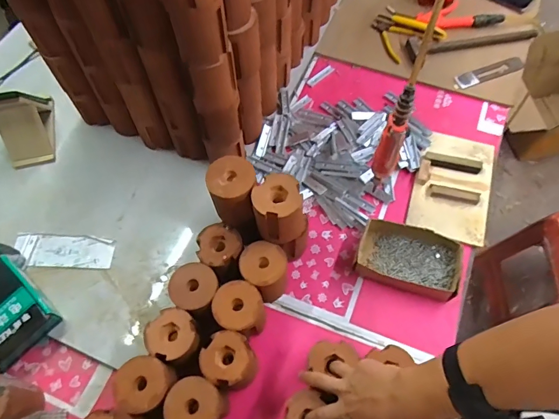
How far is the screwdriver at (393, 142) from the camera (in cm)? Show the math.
Edges: (409, 83), (374, 189)
True size across the line of sight: about 18.5 cm
Size in the image = sqrt((409 - 374)^2 + (189 - 83)^2) = 112 px
Focal length: about 420 px
Distance = focal length * true size / size in the image = 420 * 18.5 / 112 = 69.4 cm
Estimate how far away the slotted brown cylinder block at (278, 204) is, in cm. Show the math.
Edges: (279, 173), (279, 244)
True size across the line of sight: about 11.6 cm
Size in the image = 244 - 173 = 71 px
Distance = focal length * true size / size in the image = 420 * 11.6 / 71 = 68.6 cm
